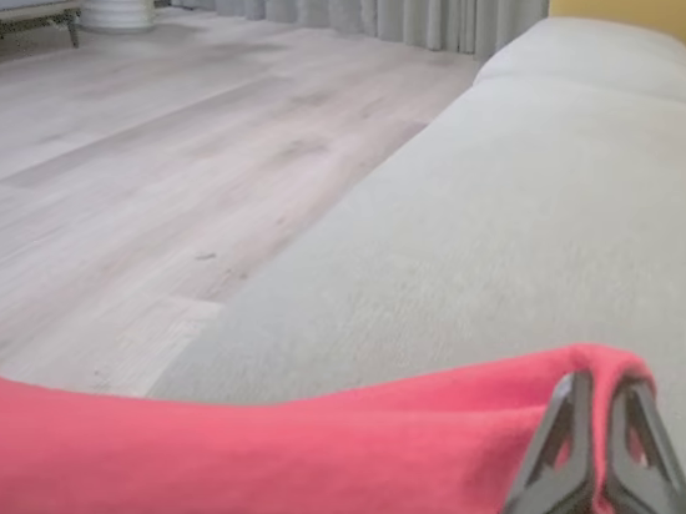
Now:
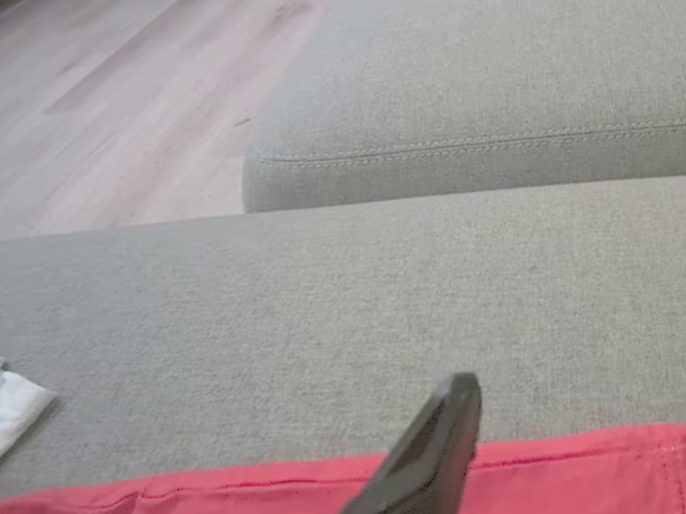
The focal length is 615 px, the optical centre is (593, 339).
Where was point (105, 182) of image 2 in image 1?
[21, 286]
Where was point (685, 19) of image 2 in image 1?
out of view
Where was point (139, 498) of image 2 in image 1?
out of view
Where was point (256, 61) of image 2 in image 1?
[250, 191]
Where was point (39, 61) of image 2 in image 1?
[23, 123]
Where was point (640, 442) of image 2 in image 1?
out of view
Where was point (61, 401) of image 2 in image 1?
out of view
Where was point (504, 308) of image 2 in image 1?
out of view
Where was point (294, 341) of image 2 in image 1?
out of view
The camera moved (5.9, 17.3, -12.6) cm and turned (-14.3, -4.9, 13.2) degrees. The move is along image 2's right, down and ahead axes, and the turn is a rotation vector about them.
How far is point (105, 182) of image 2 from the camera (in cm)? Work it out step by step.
Match in image 1: (21, 286)
Lens distortion: too large to triangulate
Depth ≈ 117.3 cm
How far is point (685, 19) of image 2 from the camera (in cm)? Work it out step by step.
Match in image 1: out of view, so can't triangulate
Depth ≈ 54.3 cm
